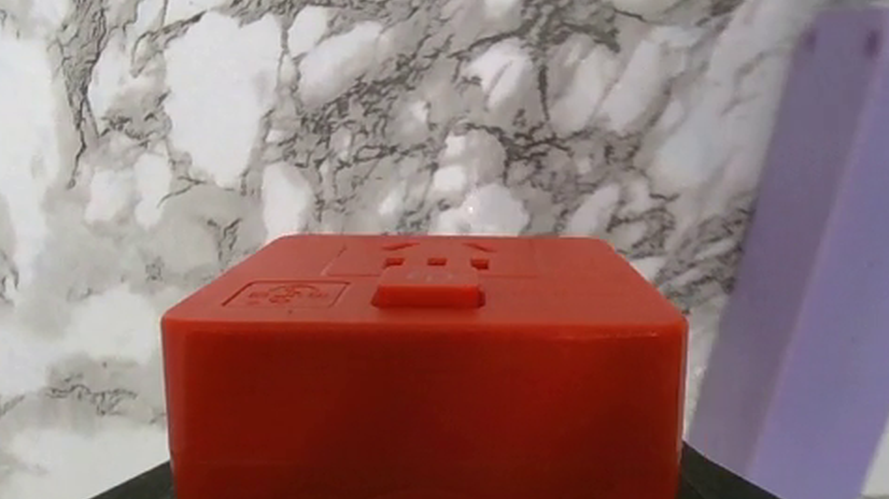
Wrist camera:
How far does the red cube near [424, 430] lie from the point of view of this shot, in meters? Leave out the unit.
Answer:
0.081
